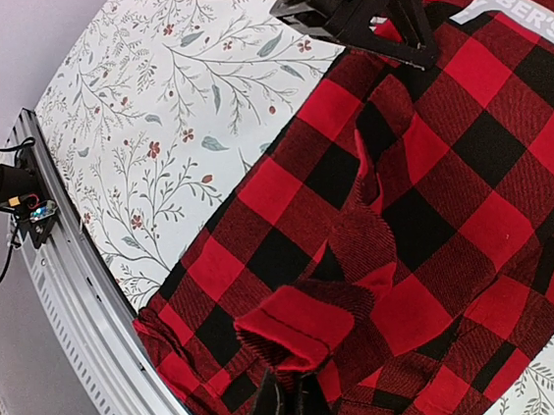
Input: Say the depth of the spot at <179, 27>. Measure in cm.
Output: 35.5 centimeters
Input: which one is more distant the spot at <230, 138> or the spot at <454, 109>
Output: the spot at <230, 138>
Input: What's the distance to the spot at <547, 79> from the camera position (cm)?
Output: 16.3 centimeters
